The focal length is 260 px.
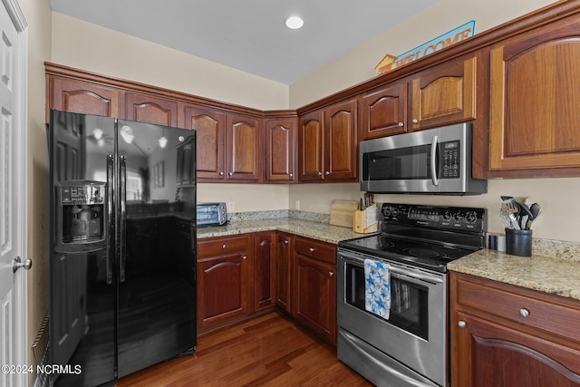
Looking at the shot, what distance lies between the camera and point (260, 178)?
2934 mm

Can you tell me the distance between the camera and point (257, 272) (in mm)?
2570

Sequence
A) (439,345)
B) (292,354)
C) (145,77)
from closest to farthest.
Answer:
1. (439,345)
2. (292,354)
3. (145,77)

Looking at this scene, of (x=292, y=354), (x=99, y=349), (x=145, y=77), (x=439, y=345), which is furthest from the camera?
(x=145, y=77)

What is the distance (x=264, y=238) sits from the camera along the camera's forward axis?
8.53ft

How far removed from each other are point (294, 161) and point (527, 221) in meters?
2.01

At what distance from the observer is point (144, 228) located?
1784 millimetres

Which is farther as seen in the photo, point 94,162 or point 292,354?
point 292,354

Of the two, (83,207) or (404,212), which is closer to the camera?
(83,207)

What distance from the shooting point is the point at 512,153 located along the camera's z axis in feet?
4.62

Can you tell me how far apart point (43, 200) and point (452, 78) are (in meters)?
2.84

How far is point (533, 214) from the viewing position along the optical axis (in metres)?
1.47

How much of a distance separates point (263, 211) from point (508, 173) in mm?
2452

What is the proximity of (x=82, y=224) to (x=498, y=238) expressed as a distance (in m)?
2.60

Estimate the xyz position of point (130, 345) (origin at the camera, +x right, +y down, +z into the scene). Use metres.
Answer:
(-1.07, 1.03, 1.76)

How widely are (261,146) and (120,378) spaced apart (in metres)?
2.28

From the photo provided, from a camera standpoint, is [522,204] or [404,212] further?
[404,212]

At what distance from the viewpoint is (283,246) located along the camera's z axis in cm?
259

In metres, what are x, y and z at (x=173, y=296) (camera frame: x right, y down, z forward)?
(-0.86, 0.76, 1.93)

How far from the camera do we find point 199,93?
2.90 meters

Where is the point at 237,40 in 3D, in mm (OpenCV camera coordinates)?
(-499, -1466, 2504)

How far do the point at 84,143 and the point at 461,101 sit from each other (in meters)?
2.31

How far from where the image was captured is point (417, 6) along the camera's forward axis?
2061 millimetres
